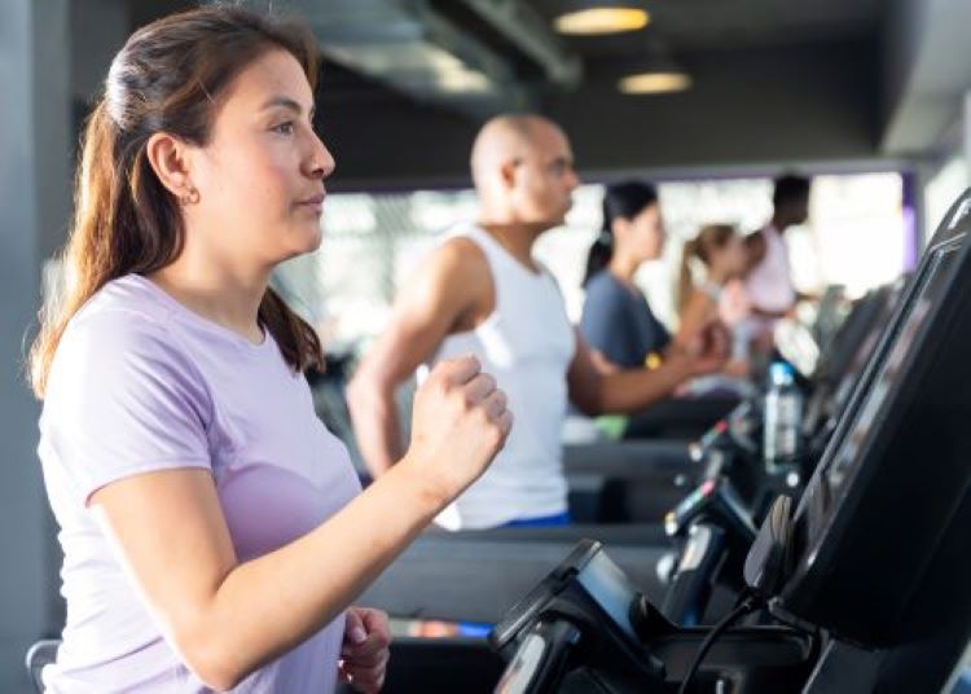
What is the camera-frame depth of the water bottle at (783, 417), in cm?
330.9
